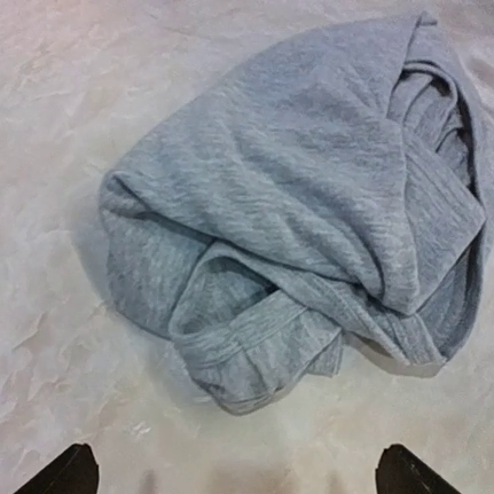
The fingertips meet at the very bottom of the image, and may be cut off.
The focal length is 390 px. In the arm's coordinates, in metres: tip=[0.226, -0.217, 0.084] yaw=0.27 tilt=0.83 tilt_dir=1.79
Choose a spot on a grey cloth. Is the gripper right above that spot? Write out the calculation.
Grey cloth: pixel (315, 201)
Spot straight below the gripper: (226, 450)
Offset right in the image ≈ 0.039 m
Offset up in the image ≈ 0.111 m
Image right, in the arm's axes = (cos(yaw), sin(yaw)) = (cos(0.27), sin(0.27)) = (0.964, 0.267)
Image up, in the arm's axes = (-sin(yaw), cos(yaw)) = (-0.267, 0.964)
Move = offset right × image right + offset up × image up = 0.039 × (0.964, 0.267) + 0.111 × (-0.267, 0.964) = (0.008, 0.117) m
Goal = tip + move = (0.226, -0.217) + (0.008, 0.117) = (0.234, -0.100) m
Length of the move = √(0.008² + 0.117²) = 0.117 m
Lined up (within 0.02 m)? 0.117 ≥ 0.02, so no
